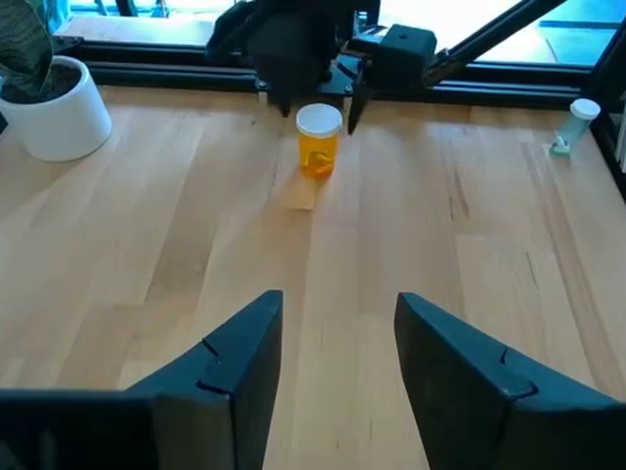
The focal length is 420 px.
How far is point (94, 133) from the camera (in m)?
0.486
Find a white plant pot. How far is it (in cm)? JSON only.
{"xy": [54, 110], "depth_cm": 43.7}
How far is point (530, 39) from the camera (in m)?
0.597
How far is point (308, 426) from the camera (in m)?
0.316
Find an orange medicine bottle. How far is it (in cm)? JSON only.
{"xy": [318, 139], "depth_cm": 42.1}
